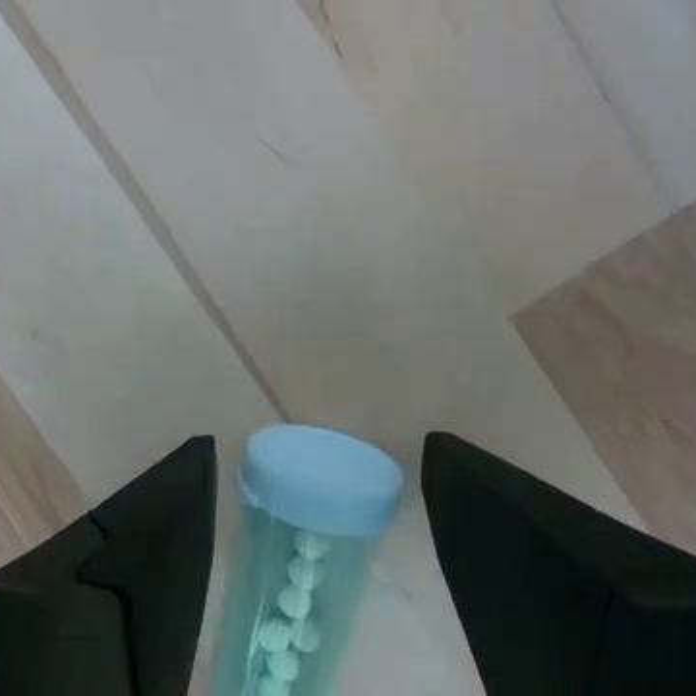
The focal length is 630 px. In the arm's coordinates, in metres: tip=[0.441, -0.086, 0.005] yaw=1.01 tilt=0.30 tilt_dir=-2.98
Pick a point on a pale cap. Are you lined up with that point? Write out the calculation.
Pale cap: pixel (321, 480)
Spot straight below the gripper: (319, 463)
Offset right in the picture ~ 0.001 m
Offset up in the picture ~ 0.000 m
Picture right, in the arm's axes = (cos(yaw), sin(yaw)) = (cos(1.01), sin(1.01)) = (0.532, 0.847)
Picture up, in the arm's axes = (-sin(yaw), cos(yaw)) = (-0.847, 0.532)
Move = offset right * picture right + offset up * picture up = 0.001 * (0.532, 0.847) + 0.000 * (-0.847, 0.532) = (0.001, 0.001) m
Target = tip + move = (0.441, -0.086) + (0.001, 0.001) = (0.442, -0.085) m
Distance to move = sqrt(0.001**2 + 0.001**2) = 0.001 m
Lined up (within 0.02 m)? 0.001 < 0.02, so yes
